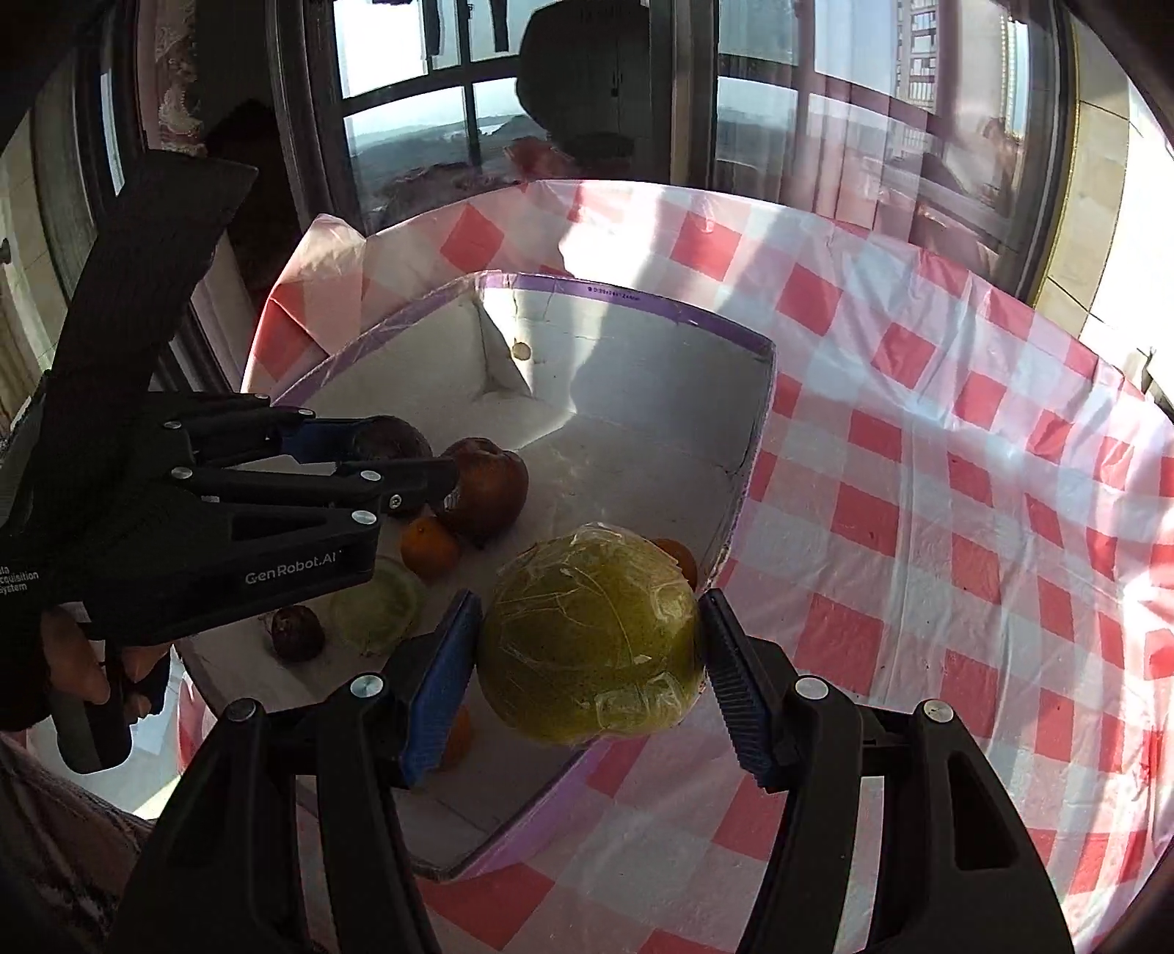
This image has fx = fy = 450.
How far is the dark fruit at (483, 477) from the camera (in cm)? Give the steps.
Physical size ≈ 6.0 cm
Opposite edges: (455, 533), (499, 447)
Size in the image = √((499 - 455)² + (533 - 447)²) = 97 px
Depth = focal length × physical size / size in the image = 450 × 6.0 / 97 = 27.8 cm
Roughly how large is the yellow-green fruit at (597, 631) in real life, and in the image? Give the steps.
Physical size ≈ 5.4 cm
Opposite edges: (477, 648), (697, 617)
Size in the image = √((697 - 477)² + (648 - 617)²) = 222 px
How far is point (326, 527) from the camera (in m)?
0.10
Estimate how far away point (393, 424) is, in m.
0.17
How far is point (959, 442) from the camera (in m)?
0.35
